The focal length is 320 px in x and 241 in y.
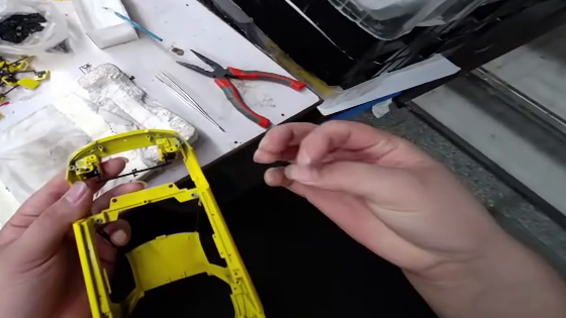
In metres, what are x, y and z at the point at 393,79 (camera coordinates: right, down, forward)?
(0.239, -0.235, 0.752)

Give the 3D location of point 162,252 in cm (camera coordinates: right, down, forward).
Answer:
(-9.6, 9.7, 26.8)

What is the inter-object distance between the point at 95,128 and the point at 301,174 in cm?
24.3

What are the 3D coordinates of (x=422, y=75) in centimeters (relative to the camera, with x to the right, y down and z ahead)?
(30.6, -25.1, 77.2)

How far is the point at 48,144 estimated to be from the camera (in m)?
0.309

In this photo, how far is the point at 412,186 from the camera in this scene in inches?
8.34

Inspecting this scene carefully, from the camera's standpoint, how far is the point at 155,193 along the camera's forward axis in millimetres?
244

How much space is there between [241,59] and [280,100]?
0.086 metres

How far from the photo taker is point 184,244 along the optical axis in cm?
27.4

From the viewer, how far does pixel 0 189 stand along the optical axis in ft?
0.966

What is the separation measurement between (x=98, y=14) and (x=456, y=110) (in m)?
1.192

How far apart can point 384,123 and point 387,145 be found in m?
1.118

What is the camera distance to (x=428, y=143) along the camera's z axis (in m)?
1.295

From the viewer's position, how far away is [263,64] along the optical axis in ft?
1.274

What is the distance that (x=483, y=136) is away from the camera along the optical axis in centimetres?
118.5

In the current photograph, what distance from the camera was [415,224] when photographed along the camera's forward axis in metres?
0.223
